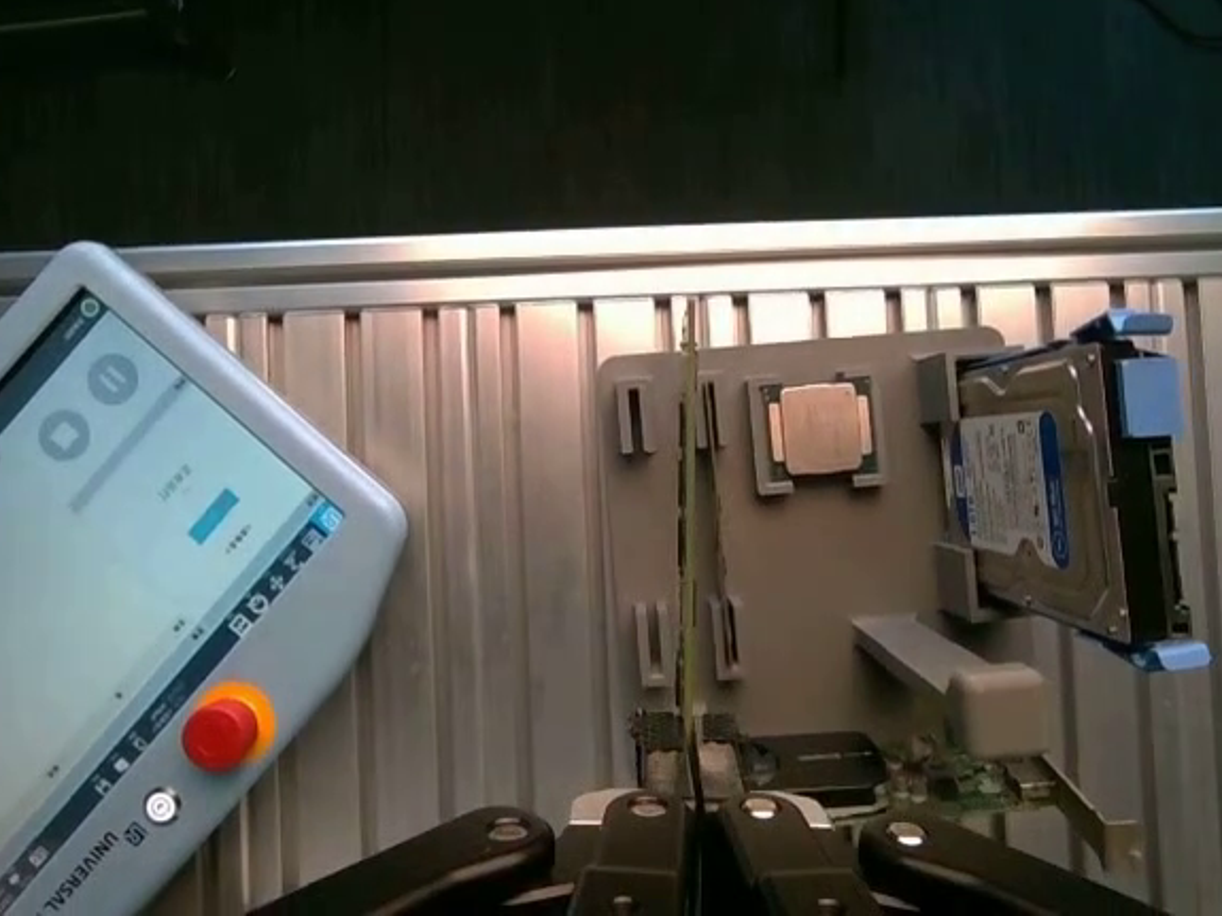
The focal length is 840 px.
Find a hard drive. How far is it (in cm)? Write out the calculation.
Location: (1061, 479)
Opposite edges: (1059, 345), (1071, 623)
Apparent size = sqrt((1071 - 1059)^2 + (623 - 345)^2) = 278 px
Actual size ≈ 10.1 cm
Depth = focal length * actual size / apparent size = 840 * 10.1 / 278 = 30.5 cm
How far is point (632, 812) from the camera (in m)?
0.11
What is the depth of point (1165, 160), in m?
1.33
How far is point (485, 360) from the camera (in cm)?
43.0
